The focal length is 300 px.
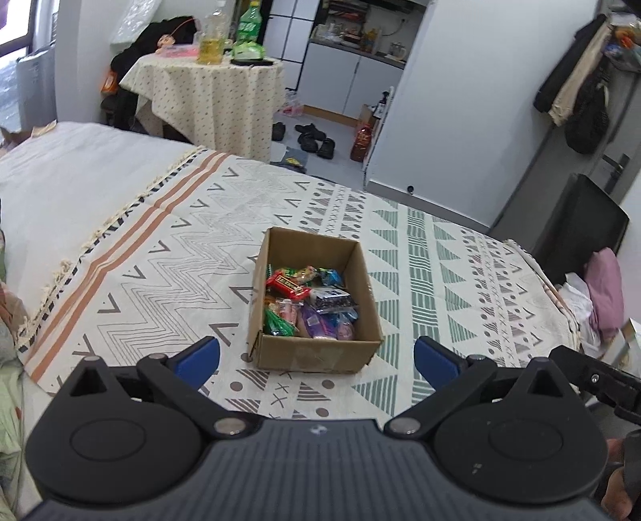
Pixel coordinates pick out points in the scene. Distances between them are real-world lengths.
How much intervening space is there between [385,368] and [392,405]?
0.212 feet

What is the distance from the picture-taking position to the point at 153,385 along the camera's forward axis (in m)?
0.073

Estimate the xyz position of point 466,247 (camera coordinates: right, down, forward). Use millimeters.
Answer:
(419, -54, 763)

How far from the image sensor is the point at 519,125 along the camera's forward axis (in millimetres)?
1312

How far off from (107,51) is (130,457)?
186.7 cm

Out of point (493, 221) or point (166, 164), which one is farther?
point (493, 221)

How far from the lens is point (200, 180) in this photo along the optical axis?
701mm

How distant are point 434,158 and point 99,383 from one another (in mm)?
1883

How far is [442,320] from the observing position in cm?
54.9

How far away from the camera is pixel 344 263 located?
520 millimetres

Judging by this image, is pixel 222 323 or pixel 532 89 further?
pixel 532 89

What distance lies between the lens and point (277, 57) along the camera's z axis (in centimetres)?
270.7

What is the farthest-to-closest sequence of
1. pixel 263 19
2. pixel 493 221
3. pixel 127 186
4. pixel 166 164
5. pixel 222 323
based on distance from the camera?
pixel 263 19 > pixel 493 221 > pixel 166 164 > pixel 127 186 > pixel 222 323

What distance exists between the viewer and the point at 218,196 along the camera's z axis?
67.4 centimetres

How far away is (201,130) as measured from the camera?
2.760 ft

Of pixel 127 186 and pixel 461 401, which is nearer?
pixel 461 401

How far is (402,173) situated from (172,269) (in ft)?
5.312

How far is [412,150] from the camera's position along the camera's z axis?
65.00 inches

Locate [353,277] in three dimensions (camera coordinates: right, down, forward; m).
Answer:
(0.059, 0.019, 0.491)

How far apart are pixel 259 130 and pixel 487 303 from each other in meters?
0.928

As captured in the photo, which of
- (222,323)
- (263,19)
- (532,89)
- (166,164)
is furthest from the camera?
(263,19)

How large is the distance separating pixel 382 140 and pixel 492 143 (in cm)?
68.6

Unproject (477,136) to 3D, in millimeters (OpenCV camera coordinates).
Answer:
(946, -767, 1457)
